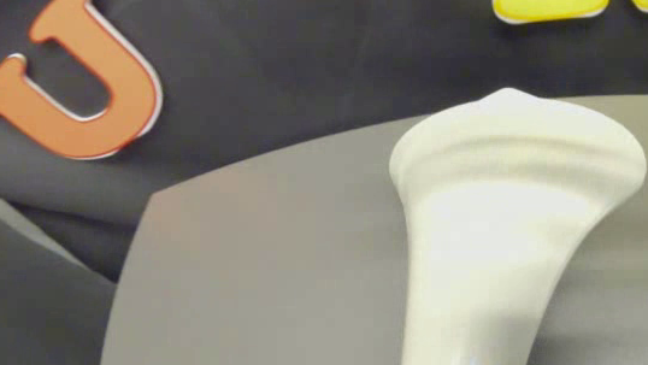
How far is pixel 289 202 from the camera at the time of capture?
0.223 meters

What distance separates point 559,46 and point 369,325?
0.356 meters

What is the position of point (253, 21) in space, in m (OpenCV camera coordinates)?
(-0.084, -0.192, 0.357)

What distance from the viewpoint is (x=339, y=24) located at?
0.356m

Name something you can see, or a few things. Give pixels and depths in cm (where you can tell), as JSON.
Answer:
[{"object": "white garment steamer", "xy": [478, 327]}, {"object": "grey garment", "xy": [240, 327], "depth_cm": 17.9}]

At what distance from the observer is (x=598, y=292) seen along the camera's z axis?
116 mm

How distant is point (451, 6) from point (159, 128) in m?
0.362

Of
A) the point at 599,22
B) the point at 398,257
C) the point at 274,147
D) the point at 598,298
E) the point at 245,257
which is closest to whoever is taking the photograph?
the point at 598,298

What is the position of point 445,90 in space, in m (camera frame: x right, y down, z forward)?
(0.119, -0.116, 0.391)

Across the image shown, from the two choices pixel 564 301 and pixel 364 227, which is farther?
pixel 364 227

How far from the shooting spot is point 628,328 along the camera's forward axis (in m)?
0.100

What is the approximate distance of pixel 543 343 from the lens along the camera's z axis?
11.3cm

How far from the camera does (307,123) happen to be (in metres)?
0.454

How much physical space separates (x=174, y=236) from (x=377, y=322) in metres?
0.168

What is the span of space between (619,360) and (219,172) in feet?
0.896

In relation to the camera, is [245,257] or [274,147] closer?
[245,257]

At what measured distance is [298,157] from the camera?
251 mm

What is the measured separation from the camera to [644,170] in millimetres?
140
